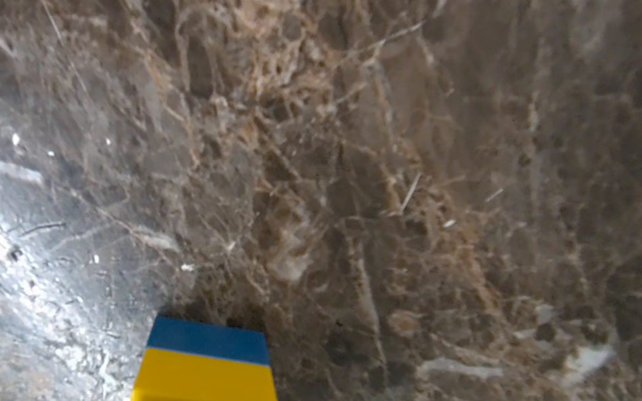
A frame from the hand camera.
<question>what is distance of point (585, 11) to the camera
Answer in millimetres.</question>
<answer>The z-distance from the camera to point (585, 11) is 132 millimetres.</answer>
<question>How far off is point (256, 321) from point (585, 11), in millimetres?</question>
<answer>distance from point (585, 11) to point (256, 321) is roughly 105 millimetres</answer>
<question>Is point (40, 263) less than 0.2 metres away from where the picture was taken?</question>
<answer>Yes.</answer>
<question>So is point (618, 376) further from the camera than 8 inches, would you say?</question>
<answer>No.</answer>
